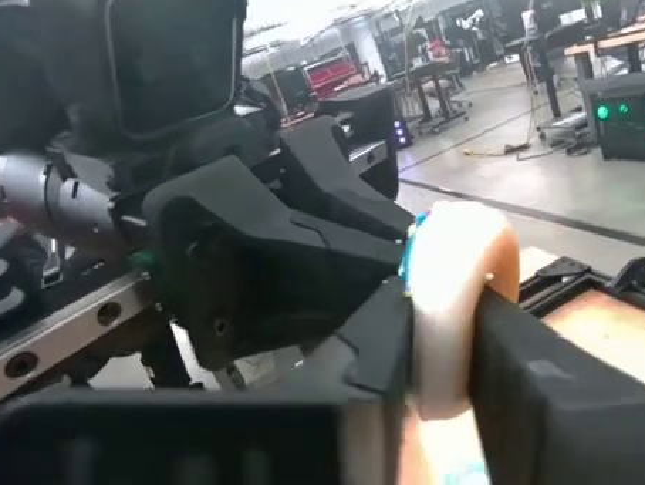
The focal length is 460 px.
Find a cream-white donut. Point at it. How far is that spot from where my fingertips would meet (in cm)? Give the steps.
Where the fingertips would meet: pixel (436, 304), depth ≈ 10.9 cm
Cream-white donut: pixel (465, 251), depth ≈ 9.4 cm
Forward = object depth - fingertip depth = 9.4 - 10.9 = -1.5 cm
Right of the fingertips ≈ 0.4 cm
Down from the fingertips ≈ -1.3 cm
Distance = sqrt(forward^2 + right^2 + down^2) = sqrt((-1.5)^2 + 0.4^2 + (-1.3)^2) = 2.0 cm
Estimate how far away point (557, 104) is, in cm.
465.8
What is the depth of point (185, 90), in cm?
15.3
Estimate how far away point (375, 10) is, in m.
4.903
